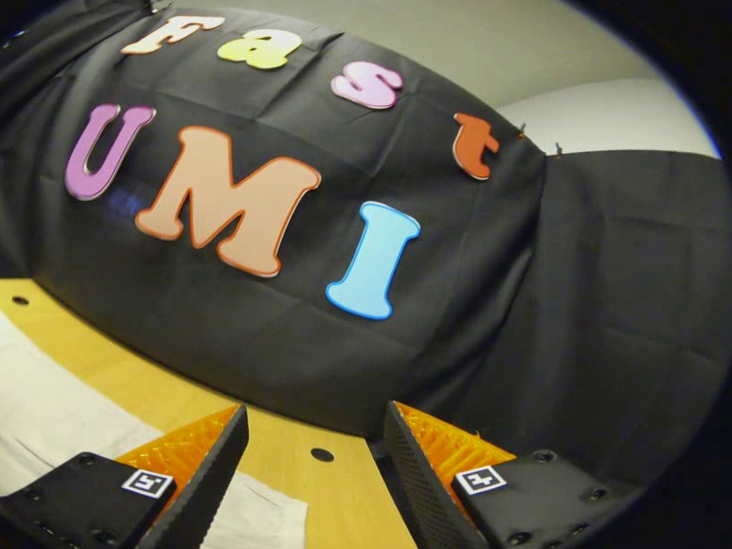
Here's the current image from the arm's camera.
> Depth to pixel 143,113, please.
roughly 45.4 cm
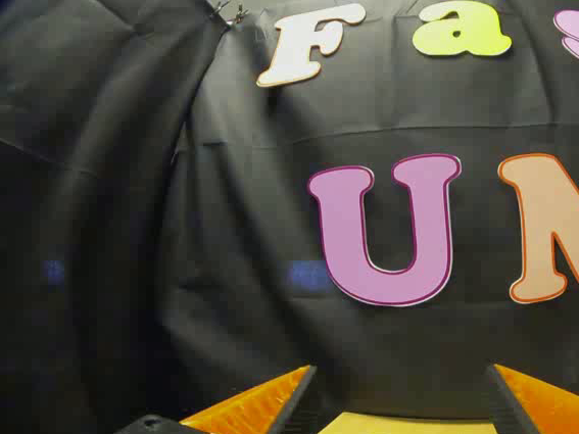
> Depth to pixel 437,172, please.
roughly 52.7 cm
